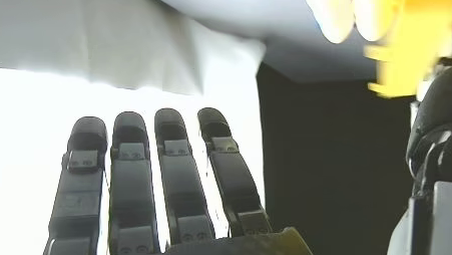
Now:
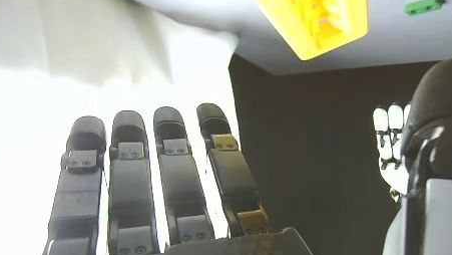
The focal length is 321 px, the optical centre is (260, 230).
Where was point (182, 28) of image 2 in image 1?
[214, 35]
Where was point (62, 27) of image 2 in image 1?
[103, 31]
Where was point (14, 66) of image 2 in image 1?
[57, 68]
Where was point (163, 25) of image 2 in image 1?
[196, 32]
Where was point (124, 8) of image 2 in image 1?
[161, 15]
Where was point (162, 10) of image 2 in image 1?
[197, 17]
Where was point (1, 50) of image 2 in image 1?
[46, 52]
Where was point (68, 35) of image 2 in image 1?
[108, 39]
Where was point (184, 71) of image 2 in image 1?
[214, 77]
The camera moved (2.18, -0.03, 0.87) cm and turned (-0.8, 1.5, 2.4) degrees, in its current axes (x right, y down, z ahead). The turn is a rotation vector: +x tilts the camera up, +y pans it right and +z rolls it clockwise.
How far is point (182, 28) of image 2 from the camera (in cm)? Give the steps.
In image 1: (214, 35)
Lens distortion: too large to triangulate
Depth ≈ 51.8 cm
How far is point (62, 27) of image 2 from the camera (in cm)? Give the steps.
In image 1: (103, 31)
Lens distortion: too large to triangulate
Depth ≈ 36.5 cm
